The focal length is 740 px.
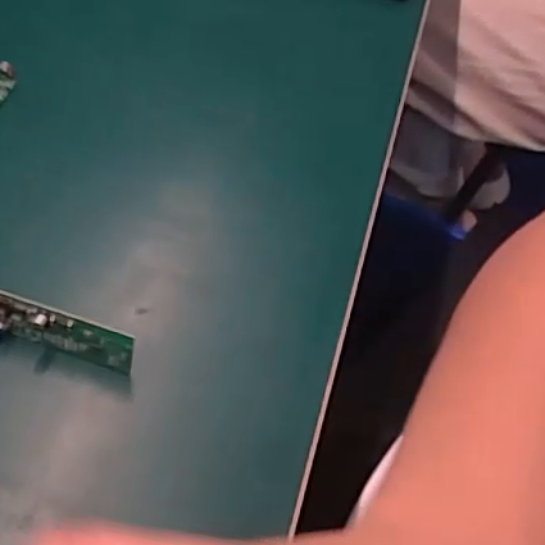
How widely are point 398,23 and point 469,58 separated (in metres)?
0.371

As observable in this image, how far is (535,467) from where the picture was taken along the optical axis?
232 mm

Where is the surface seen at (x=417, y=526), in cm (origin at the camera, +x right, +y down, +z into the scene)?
(3.8, 6.7, 20.4)

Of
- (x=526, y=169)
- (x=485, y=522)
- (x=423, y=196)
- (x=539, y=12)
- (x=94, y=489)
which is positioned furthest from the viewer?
(x=526, y=169)

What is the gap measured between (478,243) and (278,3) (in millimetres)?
586

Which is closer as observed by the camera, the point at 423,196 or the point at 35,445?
the point at 35,445

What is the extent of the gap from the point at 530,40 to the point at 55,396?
0.748 m

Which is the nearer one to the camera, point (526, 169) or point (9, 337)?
point (9, 337)

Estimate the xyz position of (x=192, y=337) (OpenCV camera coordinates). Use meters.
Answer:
(-0.035, 0.028, 0.322)

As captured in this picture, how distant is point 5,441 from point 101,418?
0.038 meters

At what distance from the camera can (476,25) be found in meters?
0.863

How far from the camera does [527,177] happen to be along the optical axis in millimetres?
1241

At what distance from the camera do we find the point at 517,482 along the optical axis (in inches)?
8.98

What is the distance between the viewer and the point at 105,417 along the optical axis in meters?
0.292

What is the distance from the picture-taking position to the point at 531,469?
0.761ft

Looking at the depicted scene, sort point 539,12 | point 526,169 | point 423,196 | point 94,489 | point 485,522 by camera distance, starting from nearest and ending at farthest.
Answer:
point 485,522 < point 94,489 < point 539,12 < point 423,196 < point 526,169

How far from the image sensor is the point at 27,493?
0.866ft

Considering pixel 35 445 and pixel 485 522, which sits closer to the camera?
pixel 485 522

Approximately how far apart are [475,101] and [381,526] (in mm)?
782

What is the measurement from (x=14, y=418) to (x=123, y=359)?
0.047 m

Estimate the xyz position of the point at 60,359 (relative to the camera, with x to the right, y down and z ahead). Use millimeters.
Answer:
(-87, 36, 299)

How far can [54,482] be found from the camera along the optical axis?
10.56 inches

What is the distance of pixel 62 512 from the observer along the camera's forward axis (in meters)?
0.262
